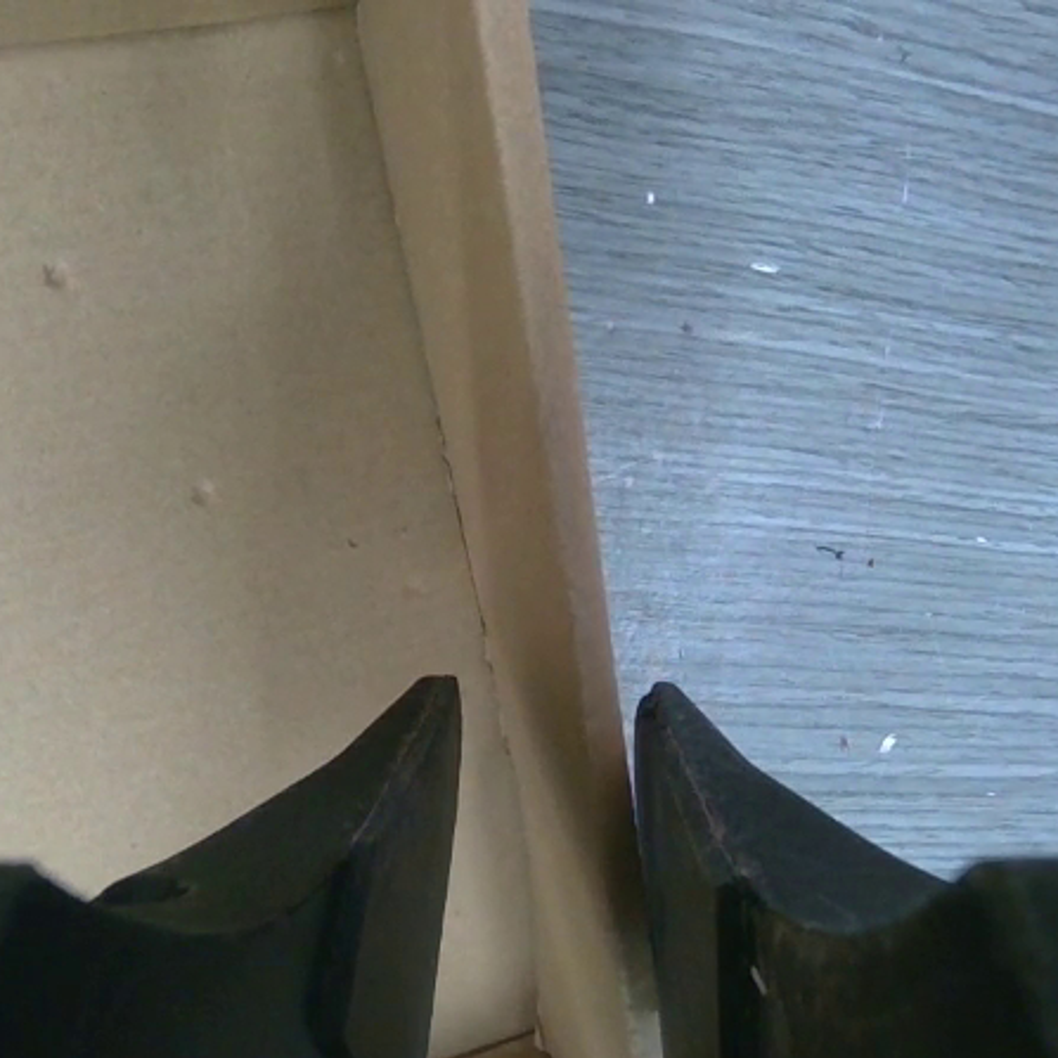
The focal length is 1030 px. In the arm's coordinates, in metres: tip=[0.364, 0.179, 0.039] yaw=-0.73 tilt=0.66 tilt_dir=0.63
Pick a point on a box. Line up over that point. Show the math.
Box: at (81, 443)
Where the gripper would land: (539, 704)
Gap right in the picture: about -0.065 m
Gap up in the picture: about 0.037 m
Picture right, in the arm's axes = (cos(yaw), sin(yaw)) = (cos(-0.73), sin(-0.73)) = (0.745, -0.667)
Picture up, in the arm's axes = (-sin(yaw), cos(yaw)) = (0.667, 0.745)
Move = gap right * picture right + gap up * picture up = -0.065 * (0.745, -0.667) + 0.037 * (0.667, 0.745) = (-0.024, 0.071) m
New position = tip + move = (0.364, 0.179) + (-0.024, 0.071) = (0.340, 0.250) m
Length of the move = sqrt((-0.024)^2 + 0.071^2) = 0.075 m
Lined up before moving (within 0.02 m)? 0.075 >= 0.02, so no
